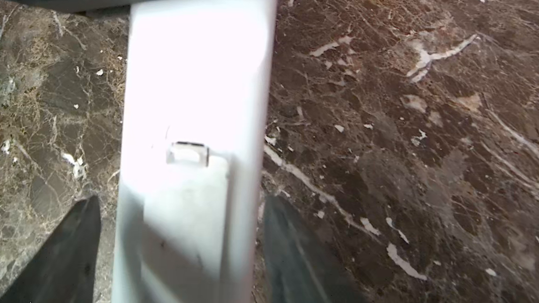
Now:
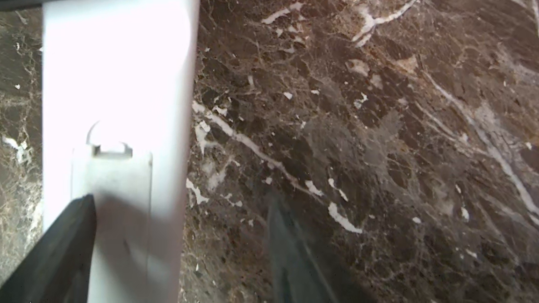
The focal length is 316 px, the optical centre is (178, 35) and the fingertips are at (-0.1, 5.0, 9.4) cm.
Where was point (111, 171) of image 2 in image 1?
[186, 180]
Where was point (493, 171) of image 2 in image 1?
out of view
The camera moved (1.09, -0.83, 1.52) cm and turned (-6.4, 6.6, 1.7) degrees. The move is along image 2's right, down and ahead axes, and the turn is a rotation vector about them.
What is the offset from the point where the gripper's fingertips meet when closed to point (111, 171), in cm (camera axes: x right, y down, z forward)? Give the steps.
Match in image 1: (186, 180)
Lens distortion: small
Without the rotation = (186, 180) rotated by (6.4, -6.6, -1.7) degrees = (154, 140)
Shift in x = 154 - 111 = 43 px
Pixels from centre = 154 - 178 = -24 px
Depth = (focal length × move right - pixels from centre × move ahead) / shift = (316 × 1.09 - (-24) × 1.52) / 43 = (344.44 - (-36.48)) / 43 = 380.92 / 43 = 8.9 cm
Right of the camera ≈ -1.9 cm
Down from the camera ≈ 3.6 cm
From the fingertips = (right, down, depth) - fingertips = (-1.9, 3.6, 8.9) - (-0.1, 5.0, 9.4) = (-1.8, -1.4, -0.5) cm
If I closed now, would that point be between the fingertips? maybe
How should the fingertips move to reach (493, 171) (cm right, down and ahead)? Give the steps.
Match in image 1: out of view, so can't triangulate
Depth ≈ 20.1 cm
Right of the camera ≈ 20.2 cm
Down from the camera ≈ 8.1 cm
From the fingertips = (right, down, depth) - fingertips = (20.2, 8.1, 20.1) - (-0.1, 5.0, 9.4) = (20.3, 3.1, 10.7) cm
If I closed now, would that point be between the fingertips? no
